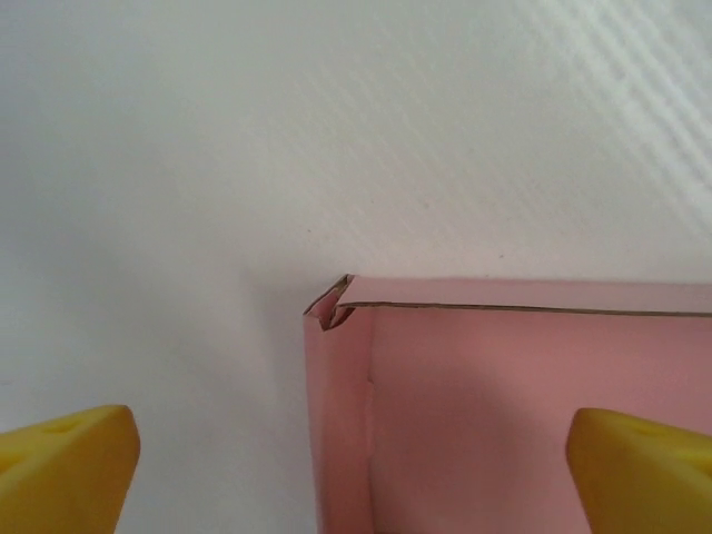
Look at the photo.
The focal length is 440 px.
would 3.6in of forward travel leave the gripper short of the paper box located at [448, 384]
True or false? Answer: False
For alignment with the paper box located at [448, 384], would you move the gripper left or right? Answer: Right
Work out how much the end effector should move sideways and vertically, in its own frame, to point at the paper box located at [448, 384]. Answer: Right 1.2in, down 1.1in
